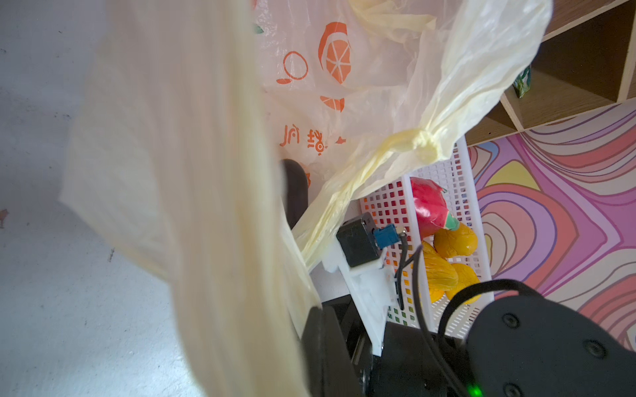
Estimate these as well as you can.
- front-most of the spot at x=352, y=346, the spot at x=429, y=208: The spot at x=352, y=346.
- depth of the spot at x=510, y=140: 0.62m.
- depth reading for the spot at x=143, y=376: 0.17m.
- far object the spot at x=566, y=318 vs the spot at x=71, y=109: The spot at x=71, y=109.
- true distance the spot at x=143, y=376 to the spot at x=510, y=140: 0.85m.
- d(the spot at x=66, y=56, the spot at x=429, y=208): 0.39m.
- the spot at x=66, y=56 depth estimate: 0.16m.
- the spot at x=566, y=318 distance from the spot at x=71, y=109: 0.32m.
